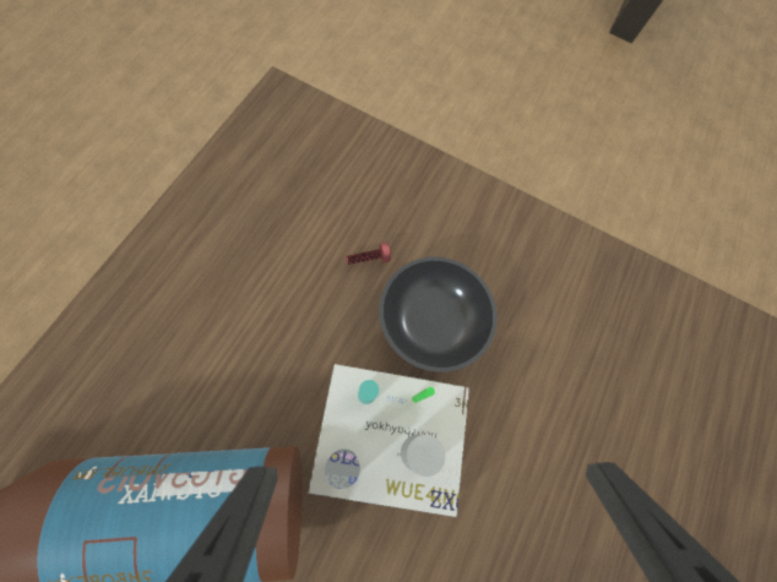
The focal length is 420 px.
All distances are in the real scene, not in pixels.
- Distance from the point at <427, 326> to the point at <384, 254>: 63 mm
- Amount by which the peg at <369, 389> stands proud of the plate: 33 mm
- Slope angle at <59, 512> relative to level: 19 deg
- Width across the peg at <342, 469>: 18 mm
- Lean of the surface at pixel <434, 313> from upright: 90 deg
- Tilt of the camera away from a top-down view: 19 deg
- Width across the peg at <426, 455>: 21 mm
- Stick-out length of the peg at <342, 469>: 29 mm
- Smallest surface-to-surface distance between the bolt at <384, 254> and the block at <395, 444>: 80 mm
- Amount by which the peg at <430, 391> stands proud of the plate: 51 mm
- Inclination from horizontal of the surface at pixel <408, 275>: 58 deg
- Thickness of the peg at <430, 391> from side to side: 5 mm
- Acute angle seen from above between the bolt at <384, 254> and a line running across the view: 14 deg
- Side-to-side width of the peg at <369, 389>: 11 mm
